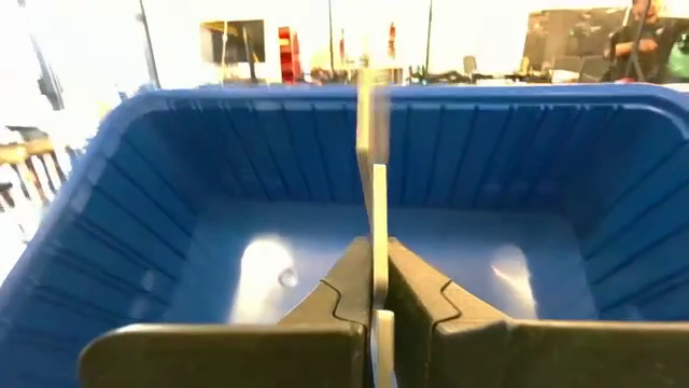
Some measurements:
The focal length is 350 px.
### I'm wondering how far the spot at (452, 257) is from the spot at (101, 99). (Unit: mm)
About 2510 mm.

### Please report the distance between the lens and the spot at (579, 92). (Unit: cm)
About 29.3 cm.

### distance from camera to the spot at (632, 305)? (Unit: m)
About 0.311 m.

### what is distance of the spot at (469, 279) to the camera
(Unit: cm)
About 38.9 cm.

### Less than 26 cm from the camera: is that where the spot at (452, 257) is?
No.

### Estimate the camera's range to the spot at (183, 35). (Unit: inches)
About 140.3 in.

